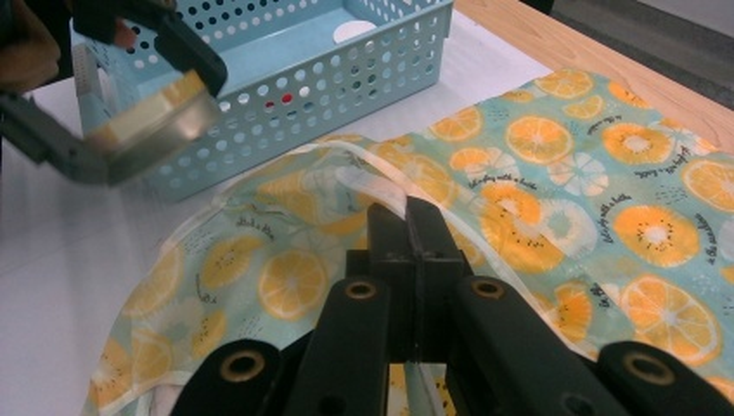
Checking: how far is the tin at pixel (156, 118) from my camera right now?
0.157 metres.

Find which of the surface at (163, 75) and the surface at (199, 163) lies farther from the camera.
The surface at (163, 75).

How much more remote from the camera is the surface at (66, 118) than the basket at pixel (347, 78)?
0.091 metres.

What's the range from the camera to the surface at (250, 169)?
0.321 metres.

How much distance separates the camera from the surface at (364, 304)?
0.070 metres.

Find the distance between the surface at (354, 309) and the camera.
0.069 metres.

From where this photo was taken, how far away is the surface at (258, 233)?
0.217 metres.

Roughly how far is the tin at pixel (156, 118) from the basket at pixel (347, 78) in the actual scene?
0.173 metres.

